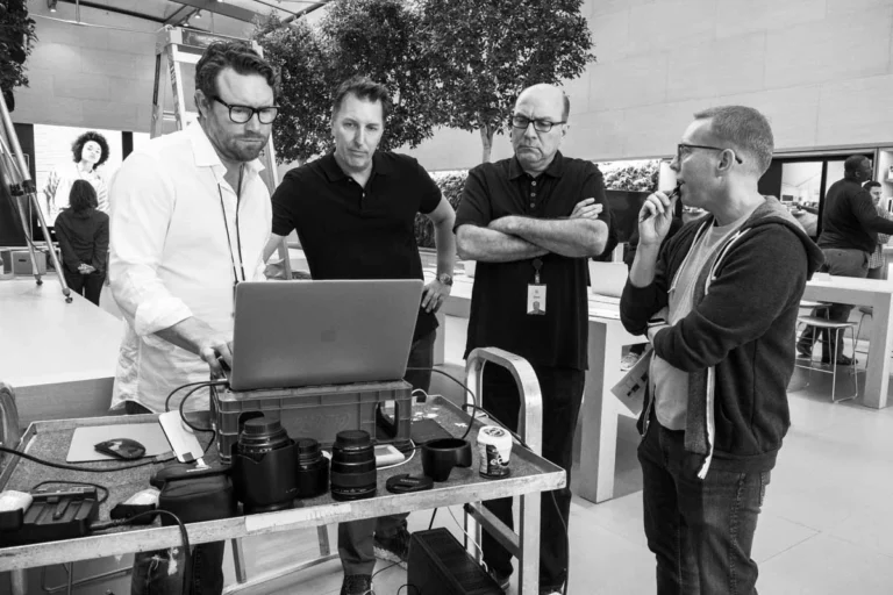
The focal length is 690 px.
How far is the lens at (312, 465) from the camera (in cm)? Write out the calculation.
Opposite edges: (310, 437), (311, 498)
Actual span: about 10.3 cm
Apparent span = sqrt((311 - 310)^2 + (498 - 437)^2) = 61 px
Depth = focal length * actual span / apparent span = 690 * 10.3 / 61 = 116.5 cm
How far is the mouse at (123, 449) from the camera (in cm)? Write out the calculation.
Opposite edges: (94, 445), (145, 452)
Actual span: about 9.9 cm
Apparent span = sqrt((145 - 94)^2 + (452 - 445)^2) = 51 px
Depth = focal length * actual span / apparent span = 690 * 9.9 / 51 = 133.9 cm
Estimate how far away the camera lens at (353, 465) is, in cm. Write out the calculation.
Opposite edges: (353, 429), (353, 500)
Actual span: about 12.0 cm
Apparent span = 500 - 429 = 71 px
Depth = focal length * actual span / apparent span = 690 * 12.0 / 71 = 116.6 cm
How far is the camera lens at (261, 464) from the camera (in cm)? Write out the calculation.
Opposite edges: (265, 417), (265, 512)
Actual span: about 15.1 cm
Apparent span = 512 - 417 = 95 px
Depth = focal length * actual span / apparent span = 690 * 15.1 / 95 = 109.7 cm
